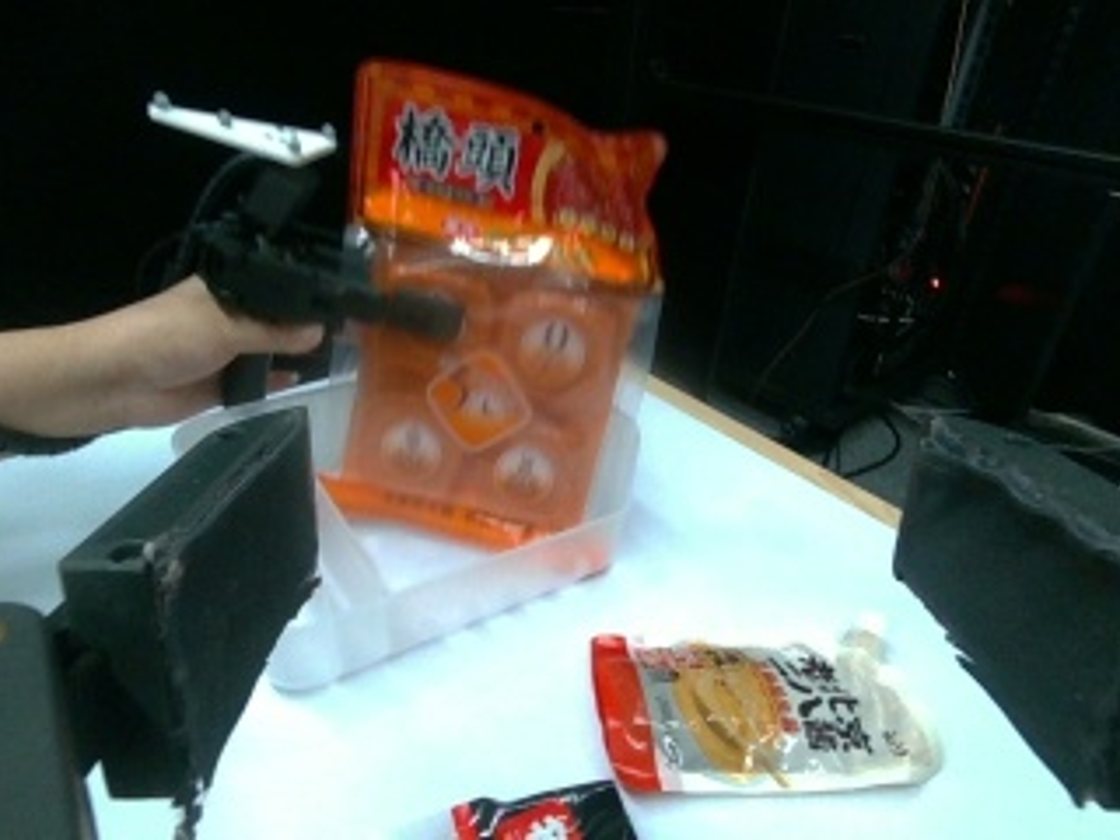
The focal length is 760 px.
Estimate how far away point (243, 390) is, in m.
0.428
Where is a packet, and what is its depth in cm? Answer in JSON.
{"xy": [736, 719], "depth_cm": 35.4}
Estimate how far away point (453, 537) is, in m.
0.474
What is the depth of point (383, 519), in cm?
47.9
